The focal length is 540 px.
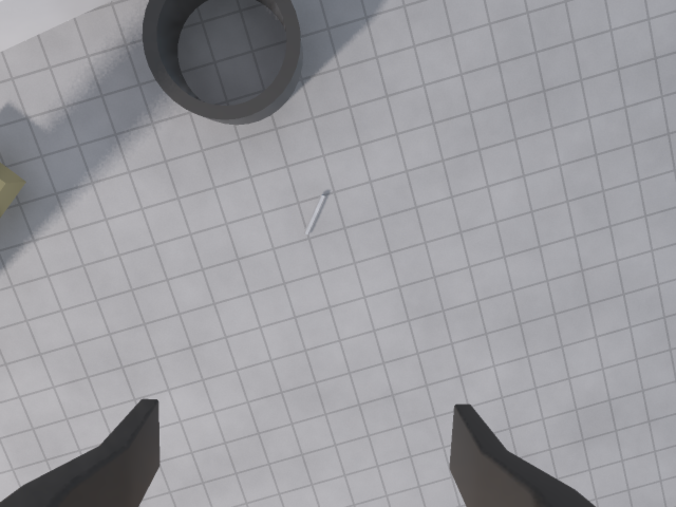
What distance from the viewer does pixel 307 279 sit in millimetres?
393

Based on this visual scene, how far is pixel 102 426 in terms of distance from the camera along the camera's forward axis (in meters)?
0.407

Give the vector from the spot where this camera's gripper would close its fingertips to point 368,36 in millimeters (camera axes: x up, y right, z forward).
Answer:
(197, 29, 217)

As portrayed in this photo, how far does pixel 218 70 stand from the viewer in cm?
36.6

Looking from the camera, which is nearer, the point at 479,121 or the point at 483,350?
the point at 479,121

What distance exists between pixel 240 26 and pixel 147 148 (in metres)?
0.104

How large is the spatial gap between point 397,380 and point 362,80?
8.67 inches

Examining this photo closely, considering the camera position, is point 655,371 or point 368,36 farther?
point 655,371

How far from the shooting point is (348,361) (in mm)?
405

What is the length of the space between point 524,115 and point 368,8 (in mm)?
131

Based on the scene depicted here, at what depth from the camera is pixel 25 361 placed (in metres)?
0.396

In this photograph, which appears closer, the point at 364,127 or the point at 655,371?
the point at 364,127

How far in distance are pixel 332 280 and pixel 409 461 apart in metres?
0.157

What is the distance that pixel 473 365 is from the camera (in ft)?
1.341

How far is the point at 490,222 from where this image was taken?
0.390 meters

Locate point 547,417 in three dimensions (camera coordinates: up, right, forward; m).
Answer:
(-0.127, 0.163, 0.418)

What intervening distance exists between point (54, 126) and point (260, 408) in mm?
248

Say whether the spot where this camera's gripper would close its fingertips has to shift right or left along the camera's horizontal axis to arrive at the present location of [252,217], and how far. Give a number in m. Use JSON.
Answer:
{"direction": "left", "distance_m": 0.052}

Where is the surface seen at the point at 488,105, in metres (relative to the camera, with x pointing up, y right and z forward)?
(0.103, 0.105, 0.376)

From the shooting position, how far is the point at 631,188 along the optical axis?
390 mm

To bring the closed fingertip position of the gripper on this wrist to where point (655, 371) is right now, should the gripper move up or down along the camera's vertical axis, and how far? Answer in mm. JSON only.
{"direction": "down", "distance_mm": 40}

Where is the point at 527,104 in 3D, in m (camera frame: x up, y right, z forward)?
(0.104, 0.132, 0.377)

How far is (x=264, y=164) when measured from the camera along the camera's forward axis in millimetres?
378

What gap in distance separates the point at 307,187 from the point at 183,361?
0.159 meters

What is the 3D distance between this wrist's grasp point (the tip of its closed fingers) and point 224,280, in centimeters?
25.5
